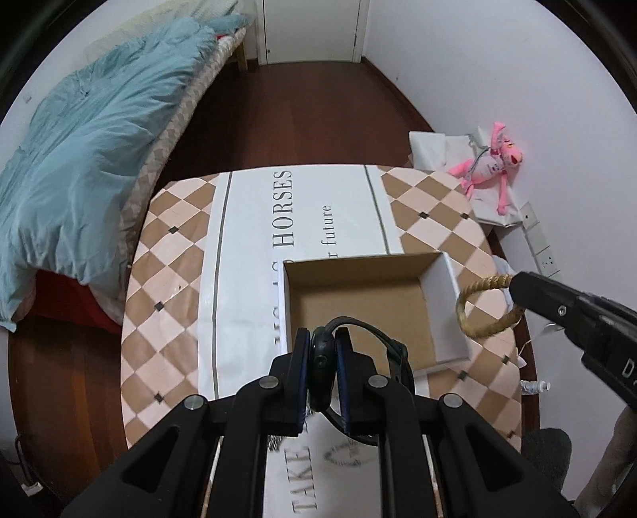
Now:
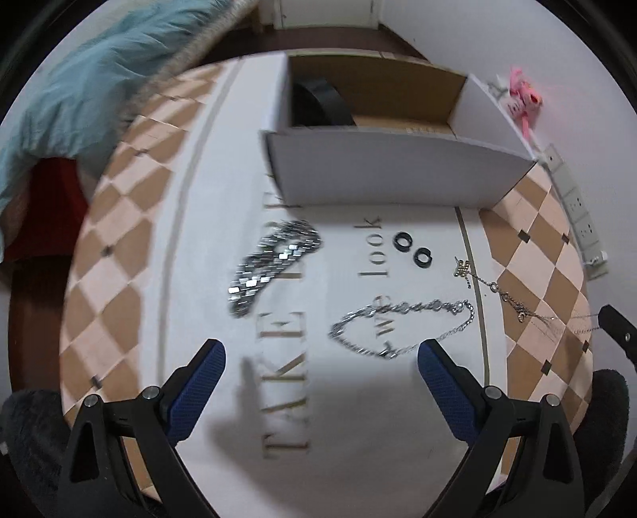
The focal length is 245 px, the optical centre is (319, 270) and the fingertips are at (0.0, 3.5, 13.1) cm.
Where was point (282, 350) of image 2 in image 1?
[299, 466]
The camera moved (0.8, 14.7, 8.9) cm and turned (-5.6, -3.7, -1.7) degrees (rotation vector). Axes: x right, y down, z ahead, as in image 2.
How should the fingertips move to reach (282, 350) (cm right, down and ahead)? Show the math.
Match in image 1: (299, 466)
Lens distortion: too large to triangulate
Depth by eye ≈ 14.0 cm
Right of the camera ≈ -2.2 cm
Down from the camera ≈ 4.8 cm
From the fingertips = (right, down, depth) - fingertips = (-2.2, 4.8, 14.0) - (0.0, 3.5, 13.1) = (-2.2, 1.3, 0.9) cm
Would closing now pinch that exact spot? maybe
